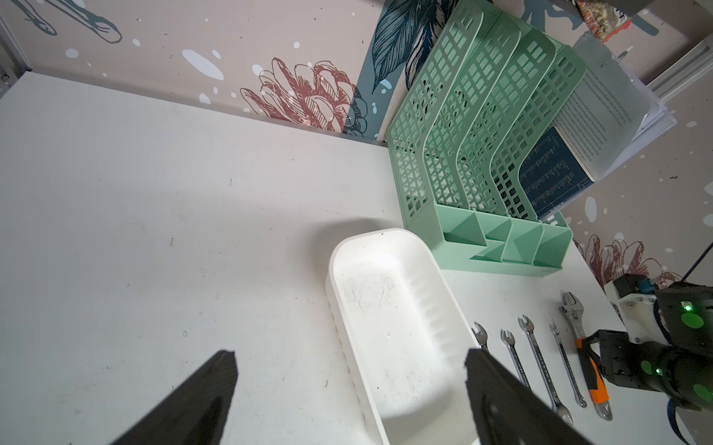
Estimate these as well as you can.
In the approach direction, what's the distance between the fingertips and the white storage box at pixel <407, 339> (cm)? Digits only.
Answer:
18.5
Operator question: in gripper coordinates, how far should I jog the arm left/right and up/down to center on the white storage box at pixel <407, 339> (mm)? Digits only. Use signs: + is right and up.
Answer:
79, -221
